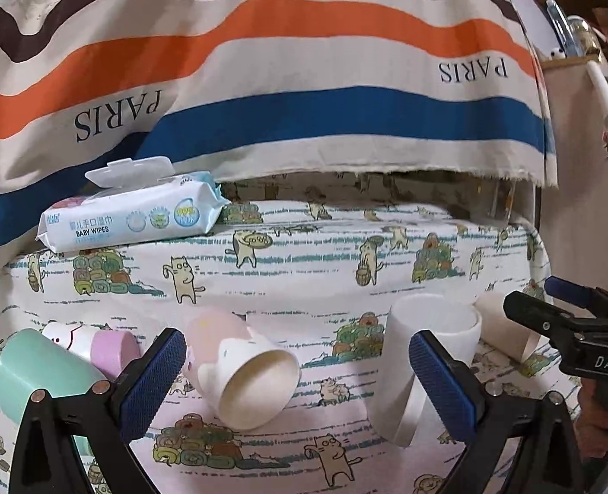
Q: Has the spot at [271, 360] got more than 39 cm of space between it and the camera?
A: No
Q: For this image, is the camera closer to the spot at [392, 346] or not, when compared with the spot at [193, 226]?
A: Yes
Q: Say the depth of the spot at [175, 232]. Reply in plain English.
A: It's 23.0 cm away.
